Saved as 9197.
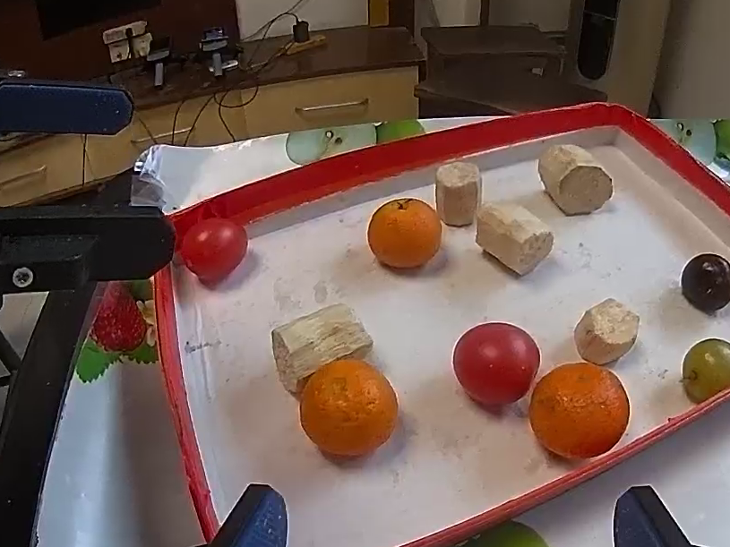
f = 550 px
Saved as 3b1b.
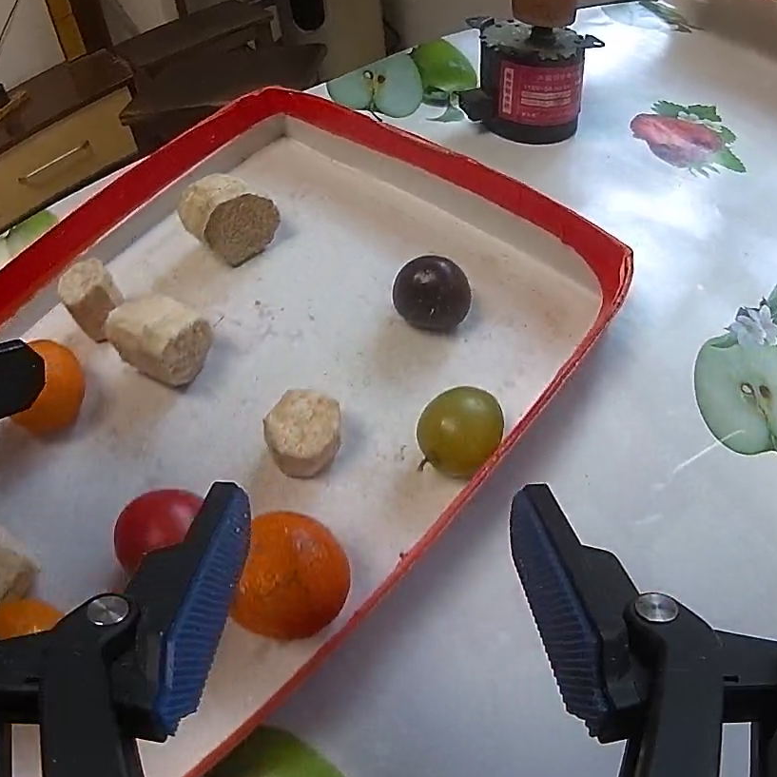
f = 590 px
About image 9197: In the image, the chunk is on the right.
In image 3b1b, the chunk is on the left.
